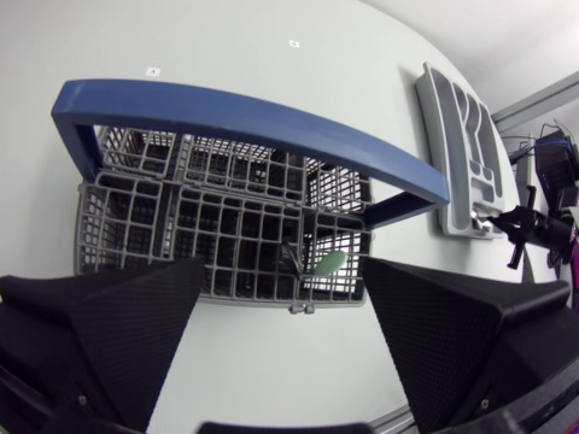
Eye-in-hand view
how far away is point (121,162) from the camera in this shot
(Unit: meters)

0.157 m

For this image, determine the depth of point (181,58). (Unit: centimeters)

30.5 cm

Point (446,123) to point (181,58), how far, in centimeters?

52.7 cm

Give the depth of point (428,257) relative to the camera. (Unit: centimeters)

42.2 cm

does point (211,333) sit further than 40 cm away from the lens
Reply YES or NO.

NO

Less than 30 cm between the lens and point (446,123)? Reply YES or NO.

NO

